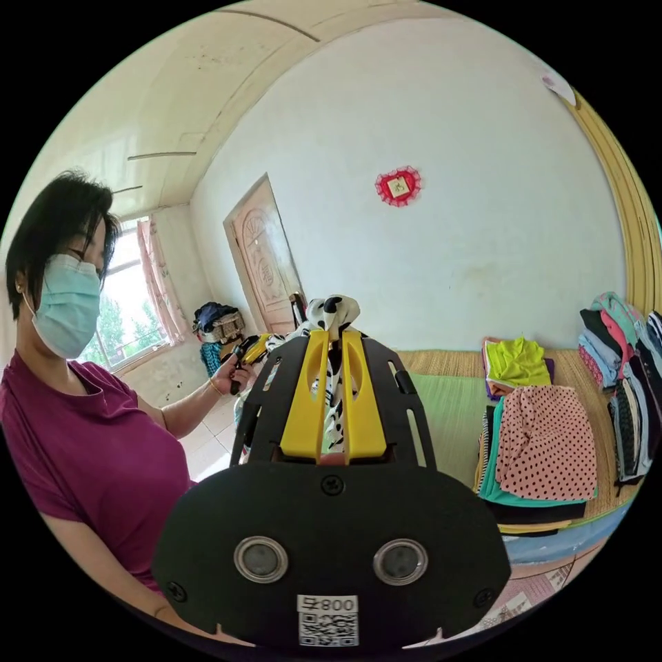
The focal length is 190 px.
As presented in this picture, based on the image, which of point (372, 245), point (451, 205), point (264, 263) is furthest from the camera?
point (264, 263)

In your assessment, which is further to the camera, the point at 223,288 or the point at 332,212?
the point at 223,288

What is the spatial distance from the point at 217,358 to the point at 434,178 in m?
2.736

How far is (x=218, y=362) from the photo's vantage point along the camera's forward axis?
221.7cm

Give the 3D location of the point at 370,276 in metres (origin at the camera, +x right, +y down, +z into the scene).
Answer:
(0.241, -0.384, 1.206)

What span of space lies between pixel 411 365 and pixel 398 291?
458 mm

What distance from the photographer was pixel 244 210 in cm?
168.2

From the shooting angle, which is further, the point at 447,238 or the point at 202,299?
the point at 202,299

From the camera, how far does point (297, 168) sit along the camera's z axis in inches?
44.28

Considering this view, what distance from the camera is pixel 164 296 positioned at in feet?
6.858

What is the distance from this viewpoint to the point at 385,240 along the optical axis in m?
1.051

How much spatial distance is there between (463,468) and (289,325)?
6.014ft

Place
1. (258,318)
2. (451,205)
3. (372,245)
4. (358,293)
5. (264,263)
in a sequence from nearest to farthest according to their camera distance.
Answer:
(451,205) → (372,245) → (358,293) → (264,263) → (258,318)

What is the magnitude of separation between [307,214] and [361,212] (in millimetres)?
455

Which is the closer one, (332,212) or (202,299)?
(332,212)

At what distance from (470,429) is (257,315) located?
227.6cm

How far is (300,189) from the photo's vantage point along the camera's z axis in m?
1.199

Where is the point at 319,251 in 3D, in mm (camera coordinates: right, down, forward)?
(-103, -623, 1342)

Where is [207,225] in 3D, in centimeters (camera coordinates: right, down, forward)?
(-176.6, -154.5, 211.1)

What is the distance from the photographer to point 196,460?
4.892 feet

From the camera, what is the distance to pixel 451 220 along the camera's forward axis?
2.605 feet

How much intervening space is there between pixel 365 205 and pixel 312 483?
1303 millimetres

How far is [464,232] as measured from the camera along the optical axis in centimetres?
78.0
